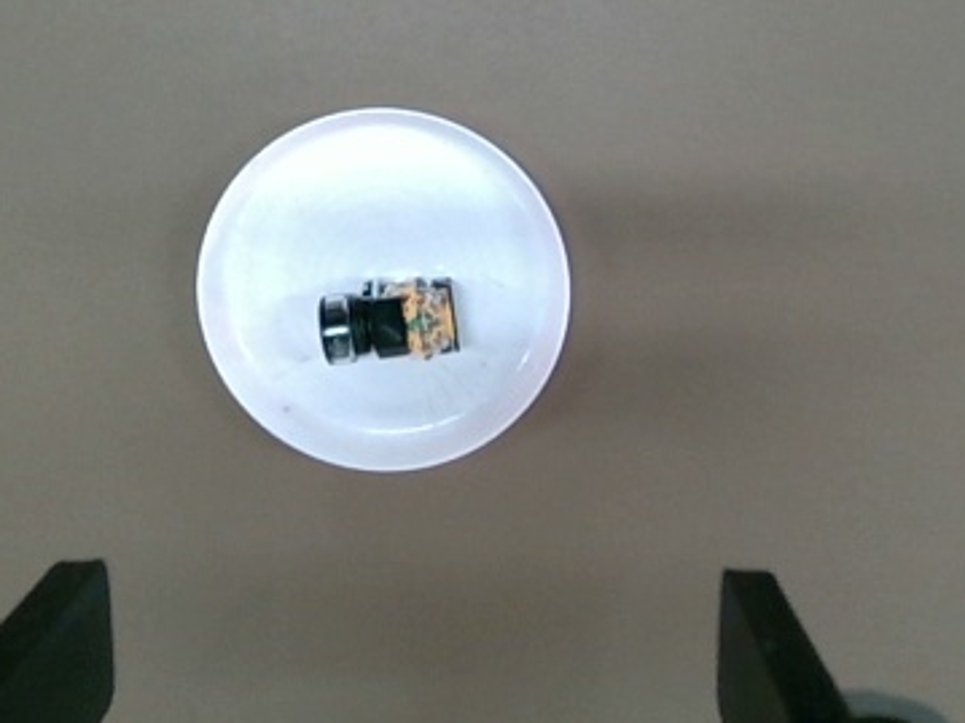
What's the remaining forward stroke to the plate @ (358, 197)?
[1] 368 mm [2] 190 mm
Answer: [1] 368 mm
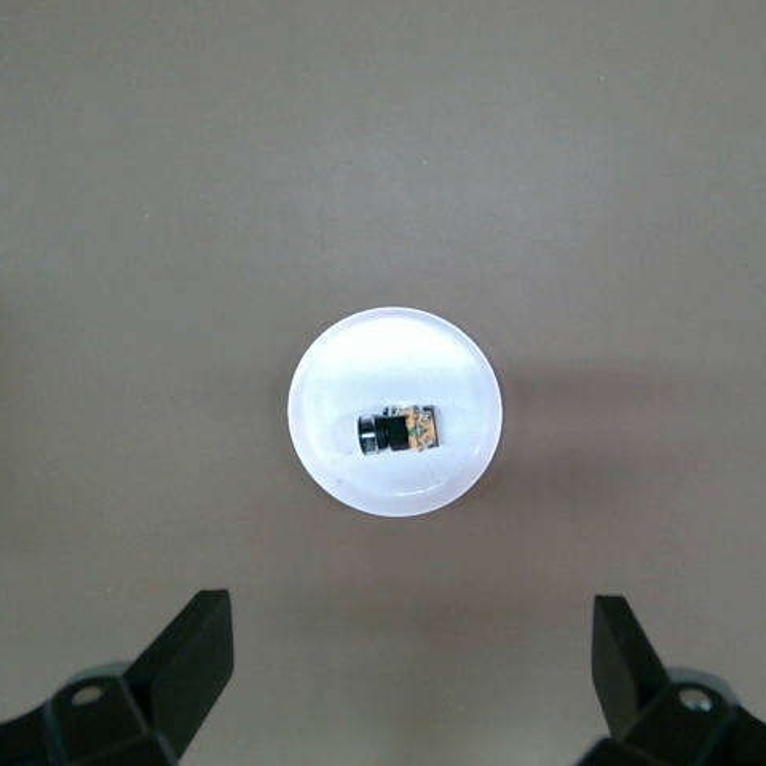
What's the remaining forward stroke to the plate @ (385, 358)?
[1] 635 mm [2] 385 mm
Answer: [2] 385 mm
